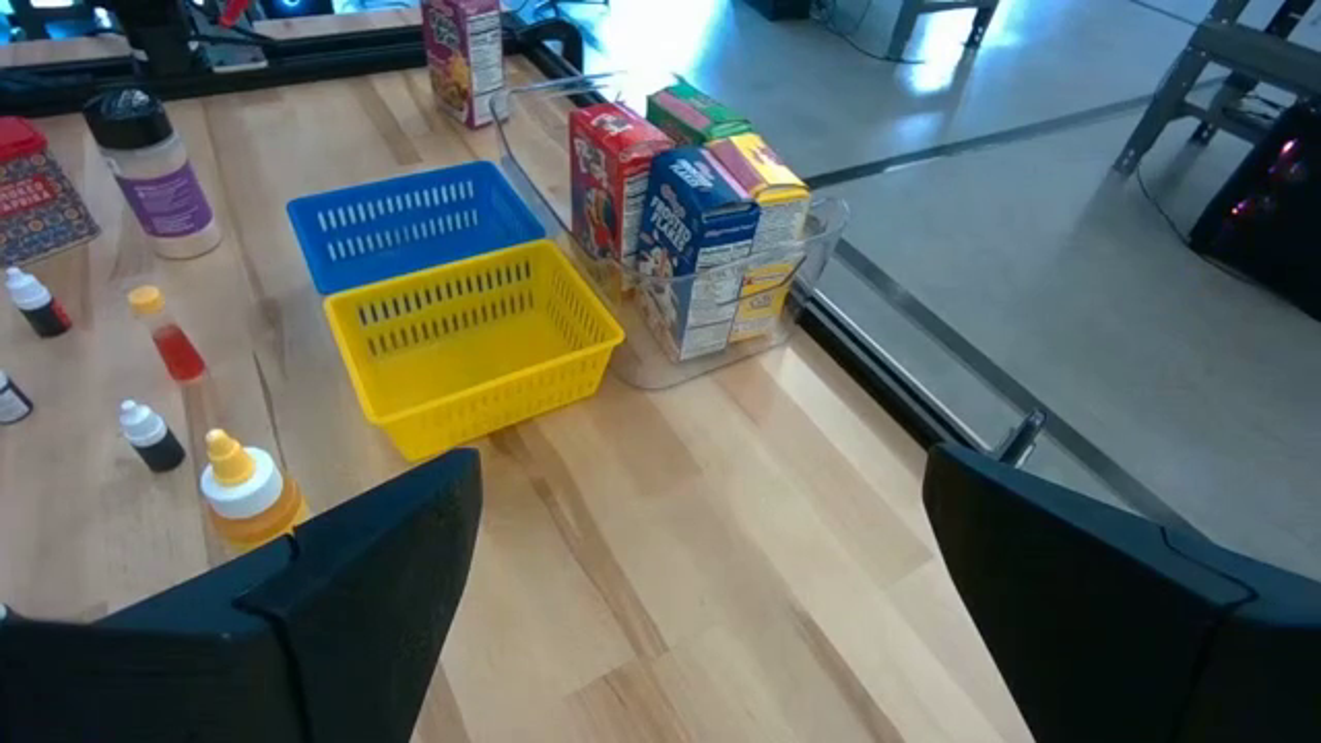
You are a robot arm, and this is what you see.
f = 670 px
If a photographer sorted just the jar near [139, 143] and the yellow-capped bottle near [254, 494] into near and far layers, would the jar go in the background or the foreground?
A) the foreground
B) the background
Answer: B)
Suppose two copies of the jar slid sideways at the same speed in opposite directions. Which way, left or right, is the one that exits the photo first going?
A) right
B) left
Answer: B)
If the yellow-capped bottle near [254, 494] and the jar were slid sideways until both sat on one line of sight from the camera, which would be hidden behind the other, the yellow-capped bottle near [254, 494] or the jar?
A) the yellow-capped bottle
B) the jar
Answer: B)
